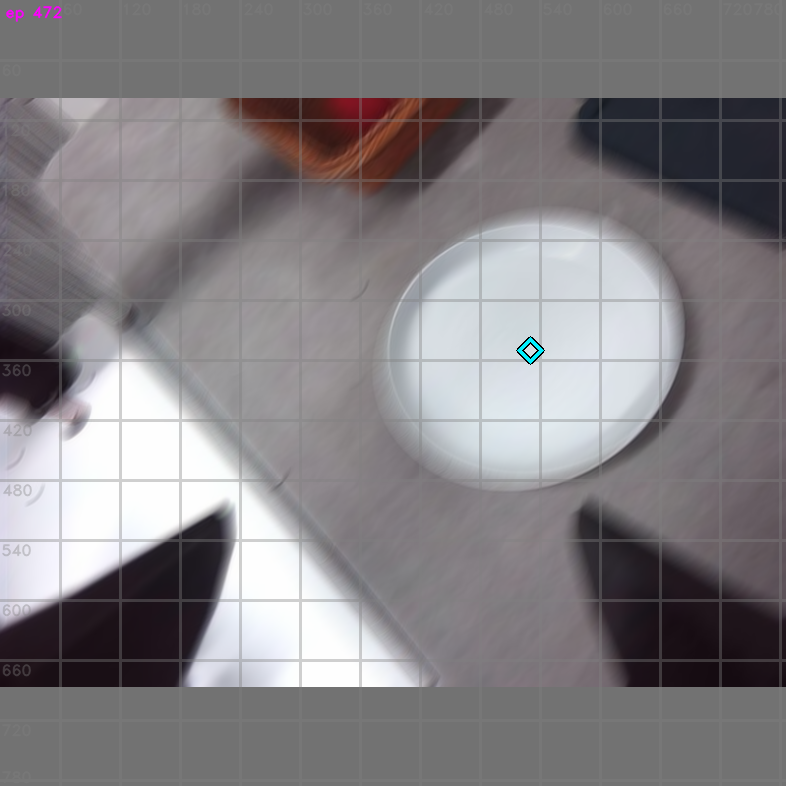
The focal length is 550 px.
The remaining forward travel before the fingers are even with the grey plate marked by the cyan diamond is 245 mm.
